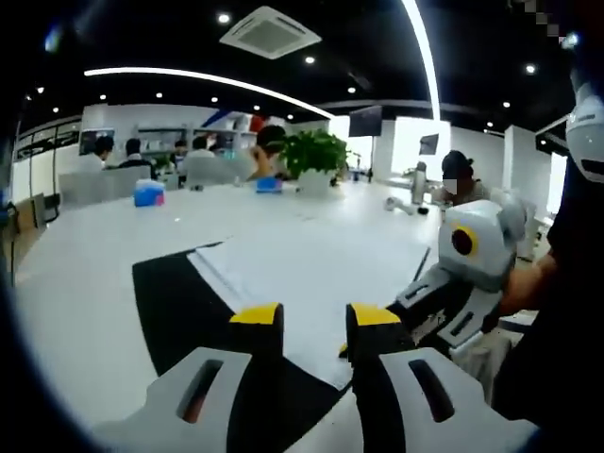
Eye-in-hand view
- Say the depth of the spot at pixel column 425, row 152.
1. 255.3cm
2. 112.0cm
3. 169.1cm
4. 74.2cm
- 1
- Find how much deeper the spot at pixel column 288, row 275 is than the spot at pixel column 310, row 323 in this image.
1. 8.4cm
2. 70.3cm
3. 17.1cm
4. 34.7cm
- 1
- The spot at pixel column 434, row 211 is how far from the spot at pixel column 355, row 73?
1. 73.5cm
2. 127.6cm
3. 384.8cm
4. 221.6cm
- 3
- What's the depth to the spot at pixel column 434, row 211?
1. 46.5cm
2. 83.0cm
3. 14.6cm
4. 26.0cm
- 2
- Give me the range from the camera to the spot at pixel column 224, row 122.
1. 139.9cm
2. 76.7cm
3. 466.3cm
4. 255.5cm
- 3
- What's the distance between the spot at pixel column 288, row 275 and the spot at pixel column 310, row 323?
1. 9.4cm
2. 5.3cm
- 1
